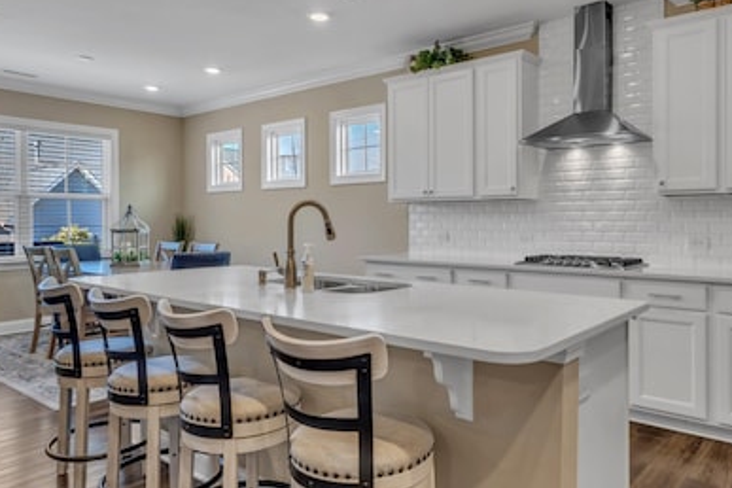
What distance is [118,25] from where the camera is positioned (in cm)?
446

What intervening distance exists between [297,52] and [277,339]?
13.4 feet

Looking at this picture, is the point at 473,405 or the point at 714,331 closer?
the point at 473,405

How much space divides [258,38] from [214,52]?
23.5 inches

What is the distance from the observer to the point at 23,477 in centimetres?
293

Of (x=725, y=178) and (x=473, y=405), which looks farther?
(x=725, y=178)

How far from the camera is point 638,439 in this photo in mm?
3209

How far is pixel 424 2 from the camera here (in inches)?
154

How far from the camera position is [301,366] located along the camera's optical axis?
61.3 inches

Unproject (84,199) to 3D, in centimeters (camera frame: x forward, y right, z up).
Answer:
(691, -327, 53)

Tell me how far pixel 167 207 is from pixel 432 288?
19.2 ft

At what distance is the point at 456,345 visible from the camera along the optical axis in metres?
1.48

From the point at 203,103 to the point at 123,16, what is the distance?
3181 millimetres

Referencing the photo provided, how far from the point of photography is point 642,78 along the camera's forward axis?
3.81 meters

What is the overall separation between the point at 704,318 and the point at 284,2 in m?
3.30

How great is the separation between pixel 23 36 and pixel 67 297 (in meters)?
3.22

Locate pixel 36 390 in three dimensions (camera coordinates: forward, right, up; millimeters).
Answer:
(4329, -2357, -1047)

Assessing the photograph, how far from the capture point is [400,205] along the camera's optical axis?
536 centimetres

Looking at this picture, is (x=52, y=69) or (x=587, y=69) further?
(x=52, y=69)

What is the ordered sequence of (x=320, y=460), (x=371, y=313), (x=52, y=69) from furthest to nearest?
(x=52, y=69) > (x=371, y=313) > (x=320, y=460)

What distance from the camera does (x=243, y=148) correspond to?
22.7ft

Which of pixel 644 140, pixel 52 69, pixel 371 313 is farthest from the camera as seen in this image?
pixel 52 69

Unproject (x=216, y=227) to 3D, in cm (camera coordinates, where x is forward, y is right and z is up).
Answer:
(733, -185, 21)
